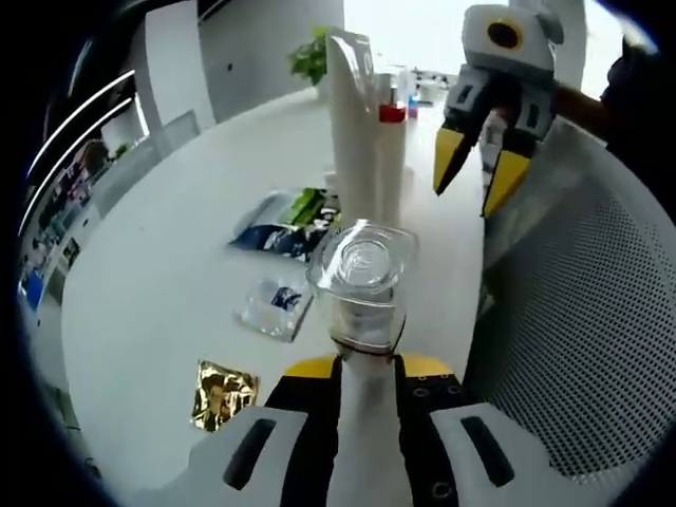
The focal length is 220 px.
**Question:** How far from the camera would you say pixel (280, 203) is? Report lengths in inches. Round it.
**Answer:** 11 in.

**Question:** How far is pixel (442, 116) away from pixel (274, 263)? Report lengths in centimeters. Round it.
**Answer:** 65 cm.

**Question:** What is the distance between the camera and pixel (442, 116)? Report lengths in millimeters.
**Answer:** 555 mm.

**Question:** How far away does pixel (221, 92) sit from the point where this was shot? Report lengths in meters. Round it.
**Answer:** 1.89 m.

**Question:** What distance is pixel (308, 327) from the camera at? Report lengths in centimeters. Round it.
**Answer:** 17 cm.

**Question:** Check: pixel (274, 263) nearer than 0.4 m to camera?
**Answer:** Yes.

